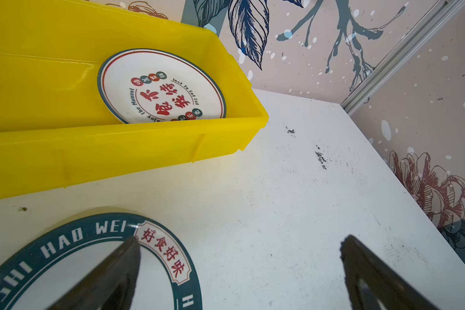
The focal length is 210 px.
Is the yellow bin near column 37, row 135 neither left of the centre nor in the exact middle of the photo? no
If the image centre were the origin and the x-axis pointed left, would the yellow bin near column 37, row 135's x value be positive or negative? positive
